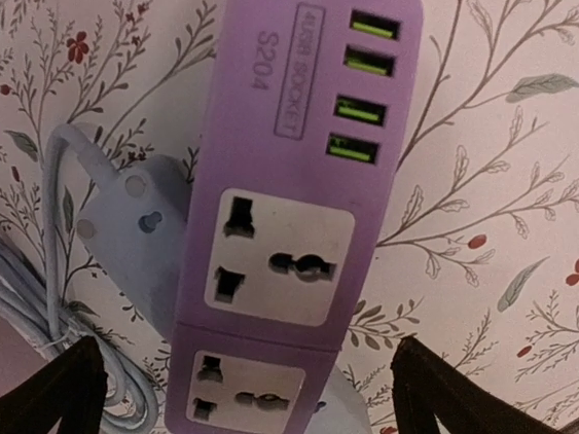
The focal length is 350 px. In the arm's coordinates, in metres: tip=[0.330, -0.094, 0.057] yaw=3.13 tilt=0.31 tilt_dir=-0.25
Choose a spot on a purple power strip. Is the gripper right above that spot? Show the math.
Purple power strip: at (285, 63)
Where the gripper would land: (248, 362)
Error right in the image ≈ 0.004 m
Error up in the image ≈ 0.080 m
Image right, in the arm's axes = (cos(yaw), sin(yaw)) = (cos(3.13), sin(3.13)) = (-1.000, 0.012)
Image up, in the arm's axes = (-sin(yaw), cos(yaw)) = (-0.012, -1.000)
Move = error right · image right + error up · image up = 0.004 · (-1.000, 0.012) + 0.080 · (-0.012, -1.000) = (-0.005, -0.080) m
New position = tip + move = (0.330, -0.094) + (-0.005, -0.080) = (0.325, -0.174) m
Length of the move = √((-0.005)² + (-0.080)²) = 0.080 m
Lined up (within 0.02 m)? 0.080 ≥ 0.02, so no
